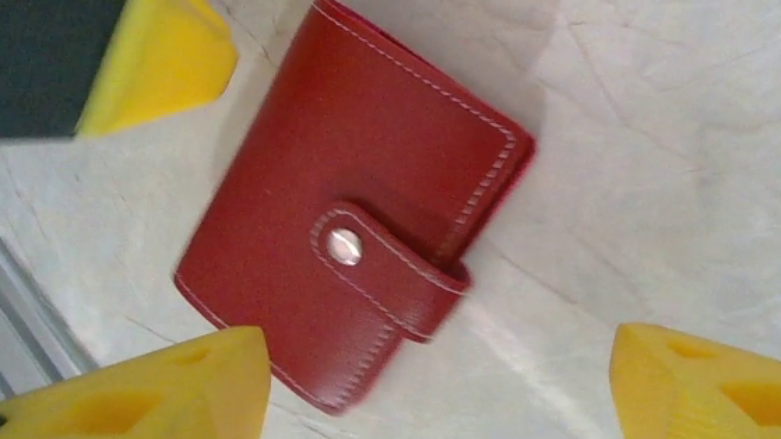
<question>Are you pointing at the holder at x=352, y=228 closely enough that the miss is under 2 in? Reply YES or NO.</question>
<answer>YES</answer>
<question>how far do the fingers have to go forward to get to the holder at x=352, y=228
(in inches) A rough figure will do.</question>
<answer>About 2 in along the axis.</answer>
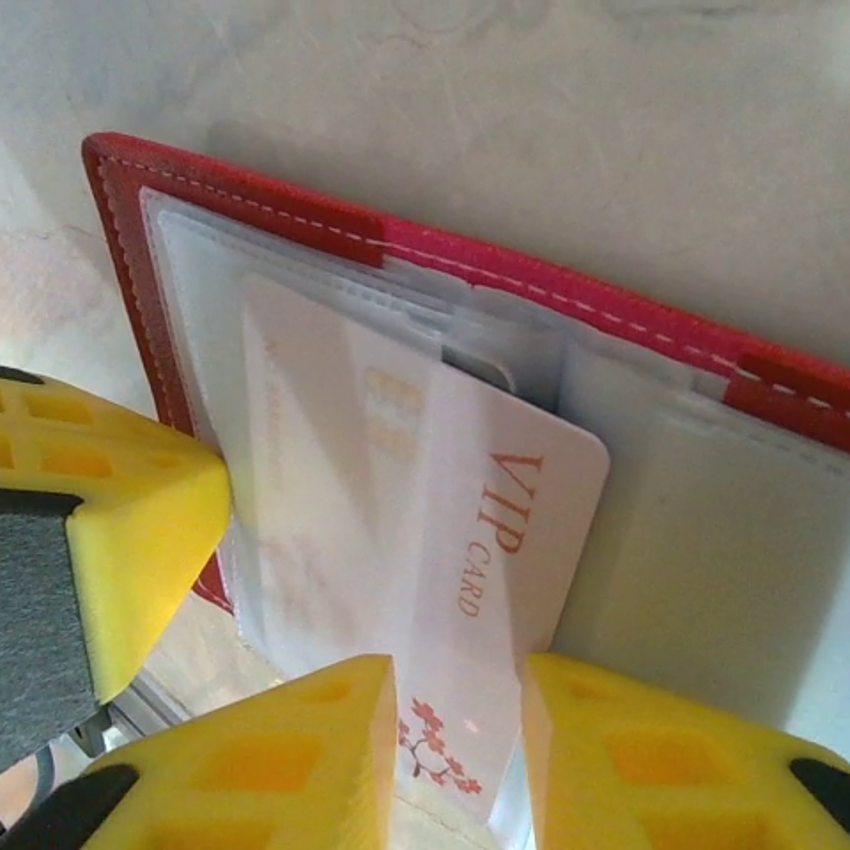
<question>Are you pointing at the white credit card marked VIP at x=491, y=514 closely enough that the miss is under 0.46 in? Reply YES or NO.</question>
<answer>NO</answer>
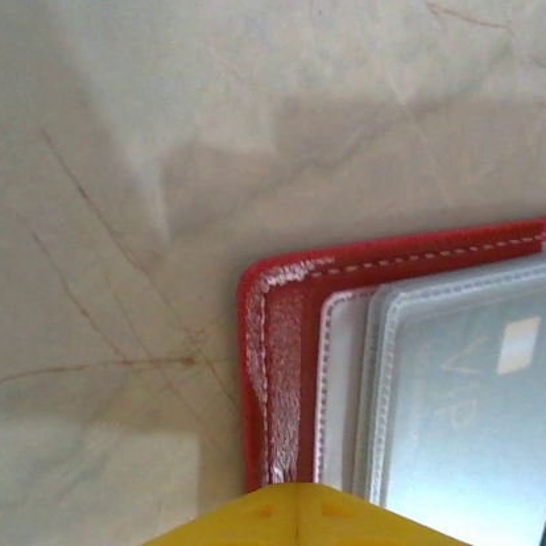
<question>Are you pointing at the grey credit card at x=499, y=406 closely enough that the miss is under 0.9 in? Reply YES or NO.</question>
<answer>NO</answer>
